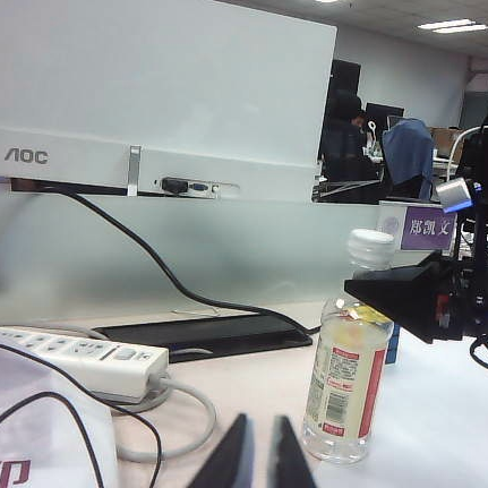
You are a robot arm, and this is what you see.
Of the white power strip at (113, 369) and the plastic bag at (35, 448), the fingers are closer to the plastic bag.
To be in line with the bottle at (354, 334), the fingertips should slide four centimetres to the right.
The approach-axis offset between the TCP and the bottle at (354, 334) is twenty-six centimetres.
